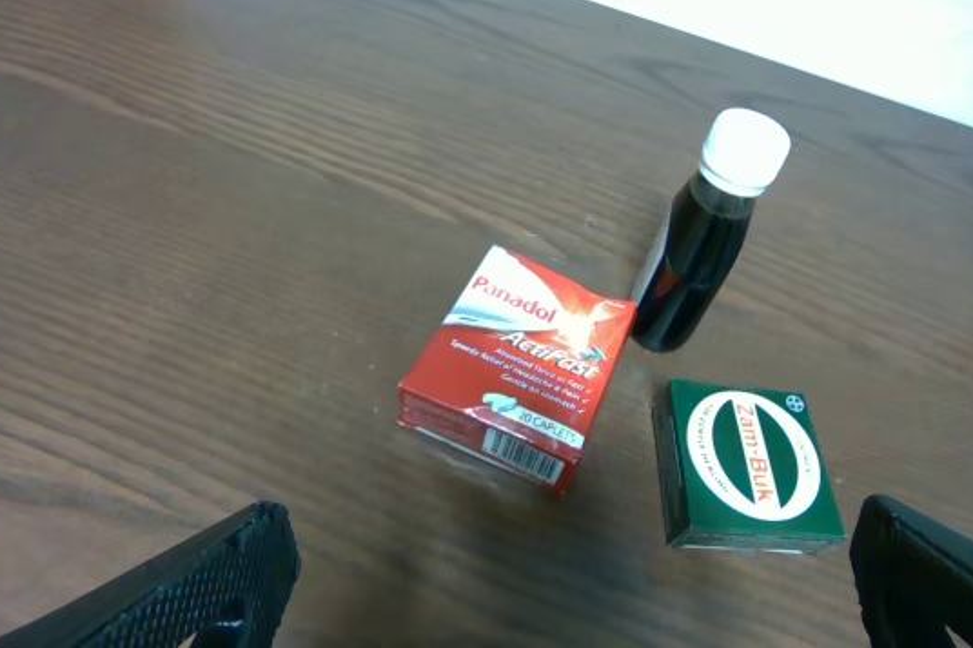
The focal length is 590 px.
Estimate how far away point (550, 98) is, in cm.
41.7
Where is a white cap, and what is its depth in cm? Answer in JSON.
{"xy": [746, 142], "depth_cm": 21.9}
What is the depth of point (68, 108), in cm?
31.0
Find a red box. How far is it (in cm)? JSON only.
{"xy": [505, 383], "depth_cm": 22.3}
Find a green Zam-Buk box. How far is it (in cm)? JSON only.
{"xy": [746, 492], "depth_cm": 22.1}
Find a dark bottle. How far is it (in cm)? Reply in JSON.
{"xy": [697, 242], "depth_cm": 24.1}
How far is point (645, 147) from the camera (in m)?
0.403
